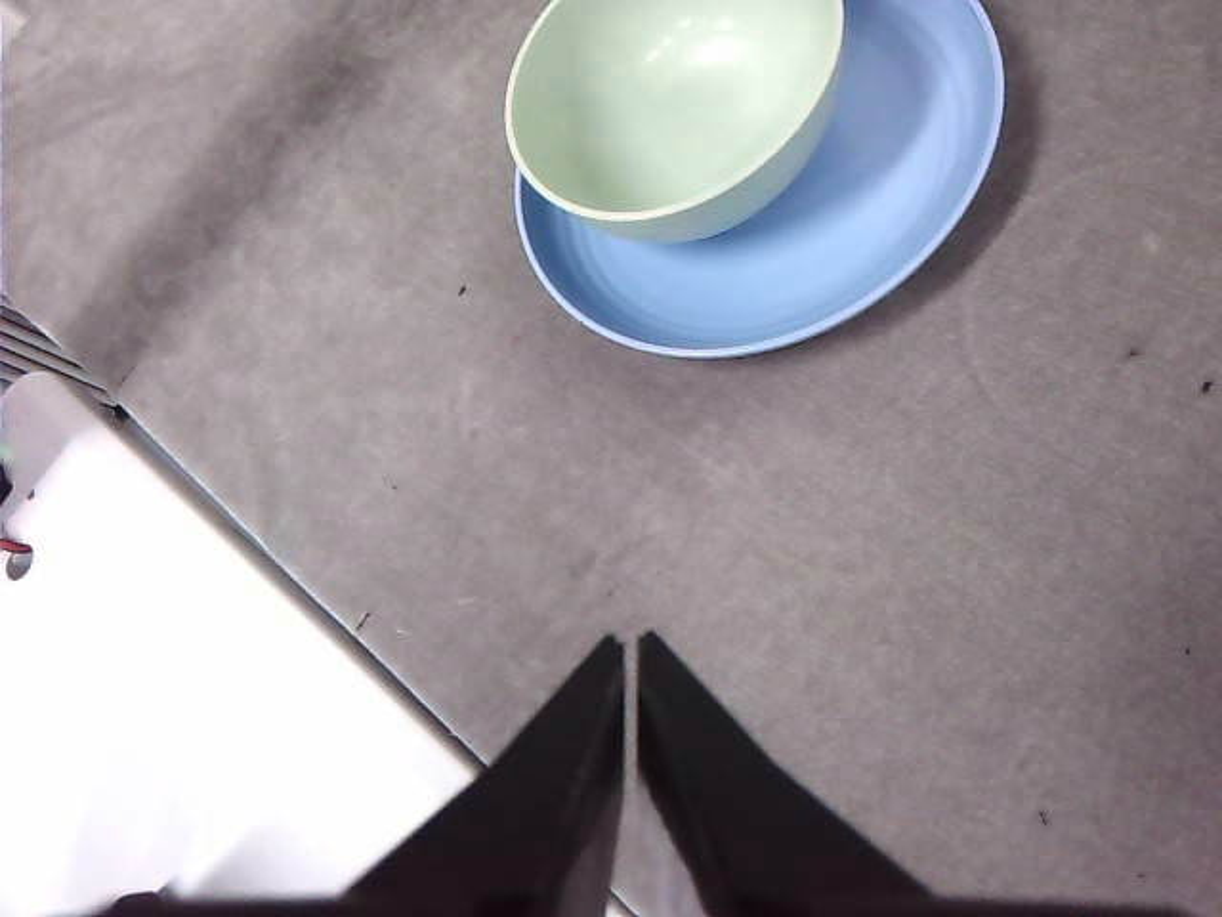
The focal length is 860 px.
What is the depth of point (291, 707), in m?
0.37
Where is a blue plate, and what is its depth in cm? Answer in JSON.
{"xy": [892, 176], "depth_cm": 34.3}
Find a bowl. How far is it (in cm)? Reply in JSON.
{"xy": [663, 115], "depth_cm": 39.0}
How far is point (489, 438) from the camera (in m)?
0.38
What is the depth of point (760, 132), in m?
0.37
